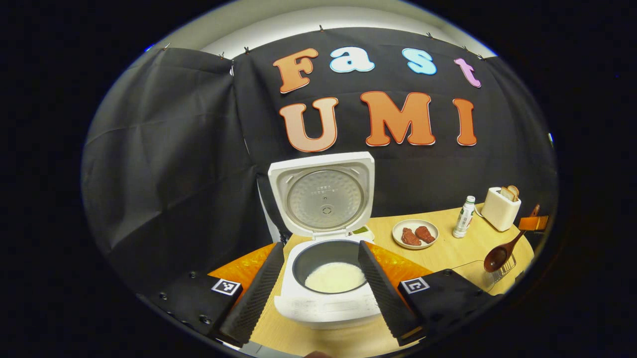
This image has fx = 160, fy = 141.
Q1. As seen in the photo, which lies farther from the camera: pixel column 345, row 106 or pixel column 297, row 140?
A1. pixel column 297, row 140

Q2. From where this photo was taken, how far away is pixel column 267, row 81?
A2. 73 centimetres

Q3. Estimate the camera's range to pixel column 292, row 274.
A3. 31 centimetres

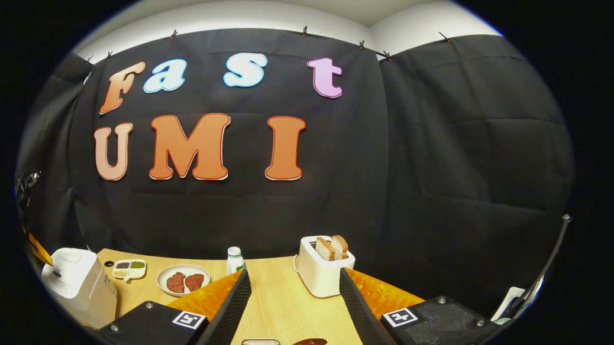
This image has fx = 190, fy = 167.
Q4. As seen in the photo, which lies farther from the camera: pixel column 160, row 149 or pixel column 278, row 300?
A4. pixel column 160, row 149

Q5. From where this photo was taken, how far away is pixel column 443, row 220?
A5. 61 centimetres

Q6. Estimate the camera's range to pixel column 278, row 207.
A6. 82 centimetres

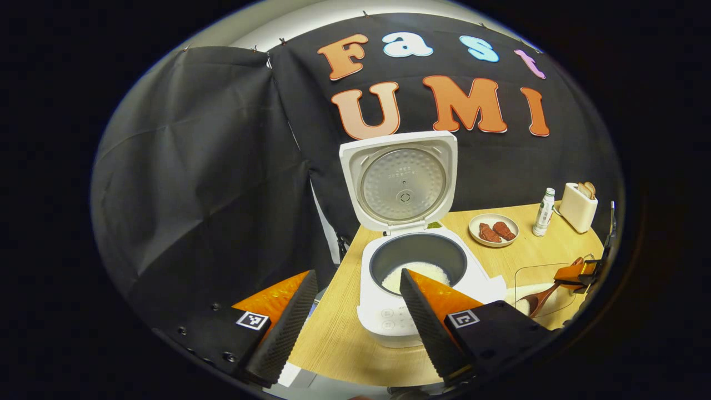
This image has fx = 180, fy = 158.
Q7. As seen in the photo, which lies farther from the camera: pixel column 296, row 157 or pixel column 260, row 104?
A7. pixel column 296, row 157

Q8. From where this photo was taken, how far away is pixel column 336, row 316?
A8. 37 centimetres

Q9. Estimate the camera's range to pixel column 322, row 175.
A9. 99 centimetres

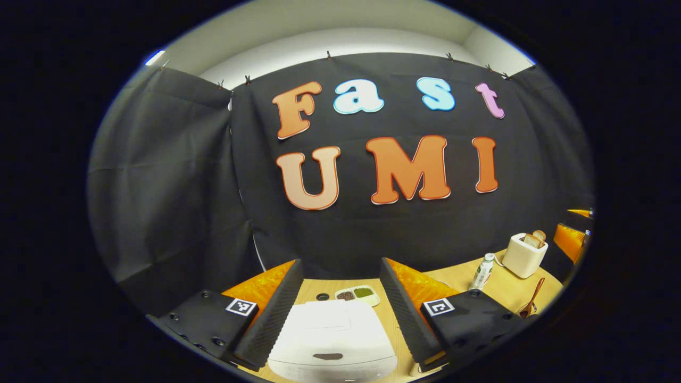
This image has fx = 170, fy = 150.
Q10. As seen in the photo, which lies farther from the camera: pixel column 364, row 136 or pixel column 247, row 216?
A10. pixel column 247, row 216

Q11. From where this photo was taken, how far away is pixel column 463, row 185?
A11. 61 centimetres

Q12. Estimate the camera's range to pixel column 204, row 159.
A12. 60 centimetres

